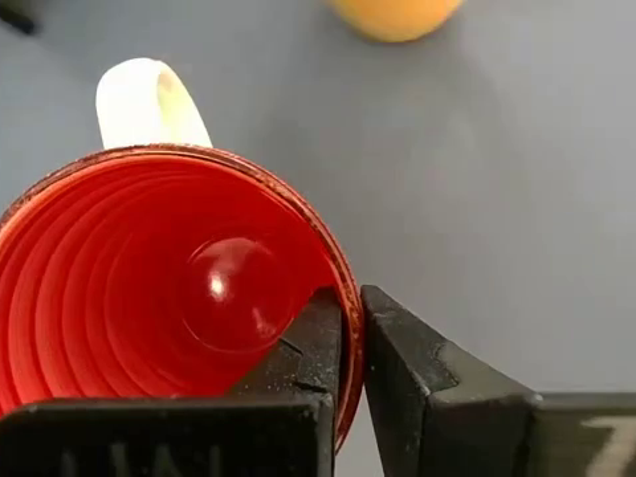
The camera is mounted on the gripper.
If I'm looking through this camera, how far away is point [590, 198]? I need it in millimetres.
193
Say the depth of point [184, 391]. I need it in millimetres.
125
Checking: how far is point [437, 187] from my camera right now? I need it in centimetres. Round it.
21
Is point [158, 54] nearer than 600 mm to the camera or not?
yes
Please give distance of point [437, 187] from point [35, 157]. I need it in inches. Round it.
10
